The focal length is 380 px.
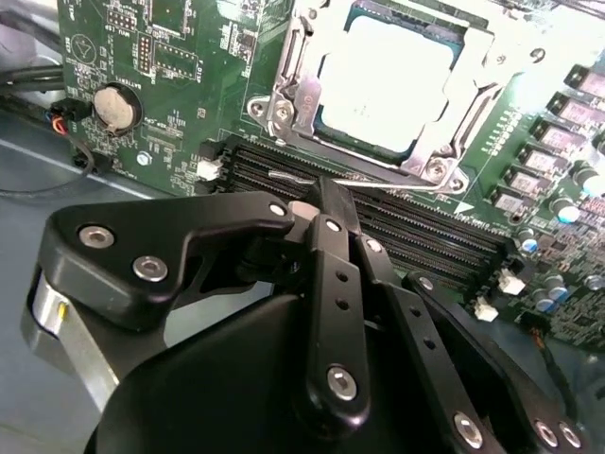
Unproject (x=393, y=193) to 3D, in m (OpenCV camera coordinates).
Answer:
(0.043, -0.014, 0.176)

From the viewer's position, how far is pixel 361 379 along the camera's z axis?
2.63 inches

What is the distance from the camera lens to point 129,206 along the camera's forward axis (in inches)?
3.38

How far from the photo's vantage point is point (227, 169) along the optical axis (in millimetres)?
176

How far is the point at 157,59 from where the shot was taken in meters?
0.166

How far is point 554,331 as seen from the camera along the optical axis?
201mm

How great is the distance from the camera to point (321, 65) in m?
0.146

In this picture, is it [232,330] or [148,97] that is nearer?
[232,330]

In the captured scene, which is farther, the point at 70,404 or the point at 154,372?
the point at 70,404

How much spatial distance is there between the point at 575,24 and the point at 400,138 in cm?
6.8

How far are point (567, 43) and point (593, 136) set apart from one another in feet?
0.127

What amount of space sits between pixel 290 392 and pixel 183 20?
0.152 m

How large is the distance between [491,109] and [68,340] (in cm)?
15.4

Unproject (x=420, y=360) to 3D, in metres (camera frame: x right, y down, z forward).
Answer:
(0.025, 0.029, 0.078)

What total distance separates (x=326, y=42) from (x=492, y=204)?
0.099 meters

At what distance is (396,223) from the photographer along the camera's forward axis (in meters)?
0.183

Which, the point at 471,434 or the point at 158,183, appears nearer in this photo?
the point at 471,434

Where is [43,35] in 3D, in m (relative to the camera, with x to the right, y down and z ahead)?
(-0.130, -0.095, 0.187)

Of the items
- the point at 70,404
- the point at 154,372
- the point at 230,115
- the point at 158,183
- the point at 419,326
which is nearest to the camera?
the point at 154,372

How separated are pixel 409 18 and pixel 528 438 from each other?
0.426 ft

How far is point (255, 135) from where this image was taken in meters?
0.175

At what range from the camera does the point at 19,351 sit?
123mm

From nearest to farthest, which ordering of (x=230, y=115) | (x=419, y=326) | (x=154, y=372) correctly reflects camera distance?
(x=154, y=372)
(x=419, y=326)
(x=230, y=115)
